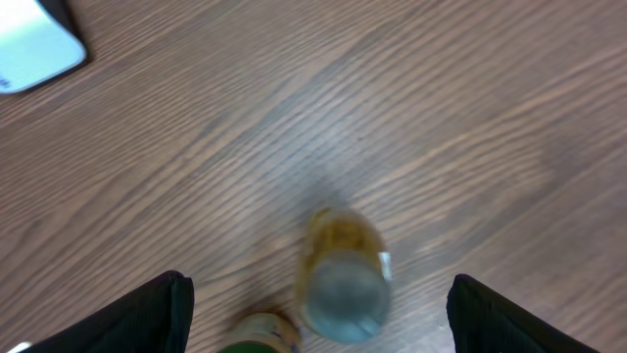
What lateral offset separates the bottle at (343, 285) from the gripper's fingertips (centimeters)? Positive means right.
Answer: +1.1
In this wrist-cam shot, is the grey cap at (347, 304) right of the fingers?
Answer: yes
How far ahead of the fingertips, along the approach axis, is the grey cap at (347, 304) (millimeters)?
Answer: 7
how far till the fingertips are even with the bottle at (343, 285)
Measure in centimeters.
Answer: 1.0
